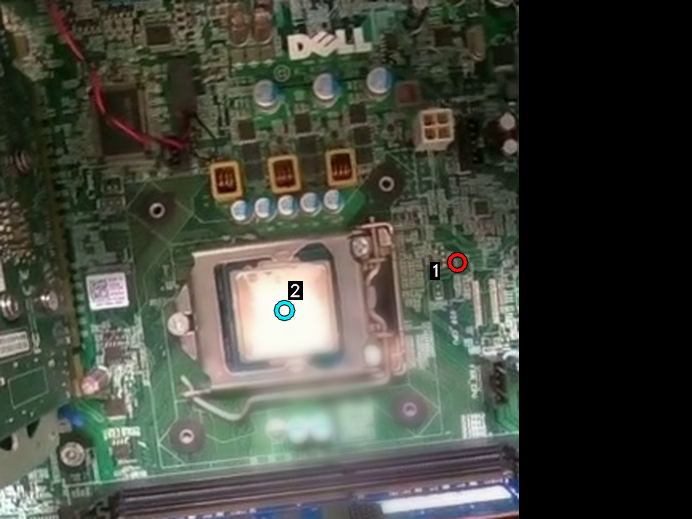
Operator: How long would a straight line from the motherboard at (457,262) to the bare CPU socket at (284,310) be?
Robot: 5.9 cm
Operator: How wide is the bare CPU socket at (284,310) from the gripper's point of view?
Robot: 3.2 cm
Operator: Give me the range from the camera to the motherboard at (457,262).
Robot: 20.8 cm
